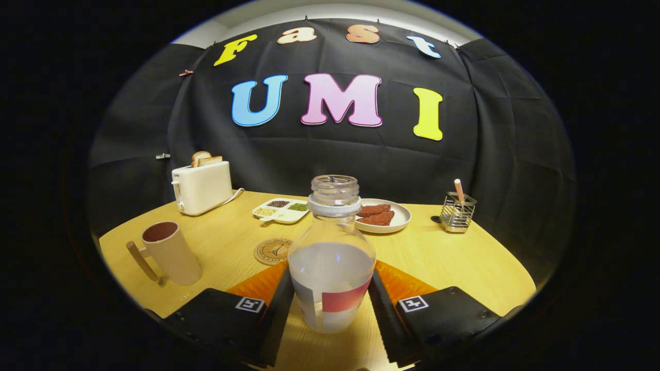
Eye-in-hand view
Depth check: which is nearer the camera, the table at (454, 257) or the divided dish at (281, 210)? Going with the table.
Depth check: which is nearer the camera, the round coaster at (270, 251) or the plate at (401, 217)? Going with the round coaster.
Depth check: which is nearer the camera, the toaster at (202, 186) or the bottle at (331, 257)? Going with the bottle.
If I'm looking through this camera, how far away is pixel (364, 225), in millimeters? That's 371 millimeters.
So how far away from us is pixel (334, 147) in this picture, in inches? 26.3 inches or so.
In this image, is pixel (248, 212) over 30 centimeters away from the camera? Yes.
